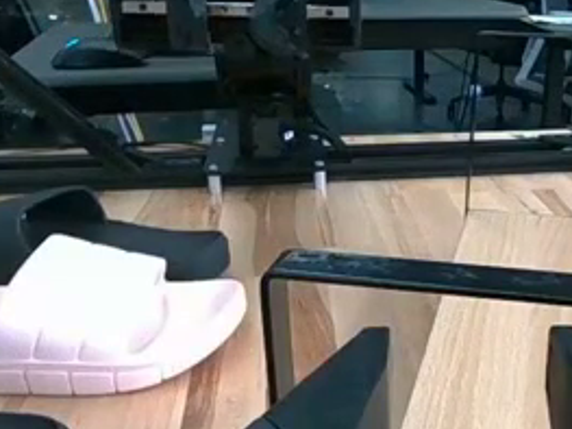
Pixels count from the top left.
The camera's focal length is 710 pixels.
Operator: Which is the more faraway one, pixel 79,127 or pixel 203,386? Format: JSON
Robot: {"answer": "pixel 79,127"}
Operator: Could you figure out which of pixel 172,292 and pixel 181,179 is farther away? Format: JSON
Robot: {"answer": "pixel 181,179"}
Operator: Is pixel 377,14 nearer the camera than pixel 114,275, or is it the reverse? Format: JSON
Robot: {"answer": "pixel 114,275"}
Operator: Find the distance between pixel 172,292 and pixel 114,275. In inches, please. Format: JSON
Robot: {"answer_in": 1.9}
